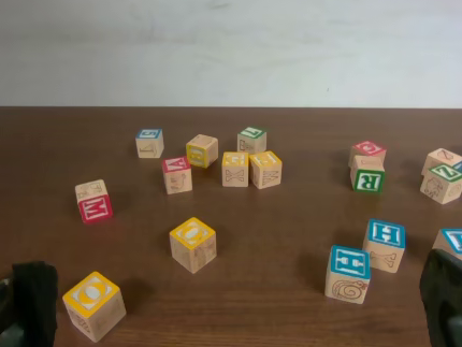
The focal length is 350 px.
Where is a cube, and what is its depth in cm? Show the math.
Pixel: (348, 271)
Edges: (343, 299), (353, 250)
Apparent span = sqrt((353 - 343)^2 + (299 - 250)^2) = 50 px
True span ≈ 4.0 cm
Distance from the camera = focal length * true span / apparent span = 350 * 4.0 / 50 = 28.0 cm
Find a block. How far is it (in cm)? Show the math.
Pixel: (95, 305)
Edges: (76, 286), (115, 325)
Apparent span = sqrt((115 - 76)^2 + (325 - 286)^2) = 55 px
True span ≈ 4.1 cm
Distance from the camera = focal length * true span / apparent span = 350 * 4.1 / 55 = 26.1 cm
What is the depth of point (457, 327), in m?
0.08
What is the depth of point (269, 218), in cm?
36.9
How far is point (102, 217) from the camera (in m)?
0.37
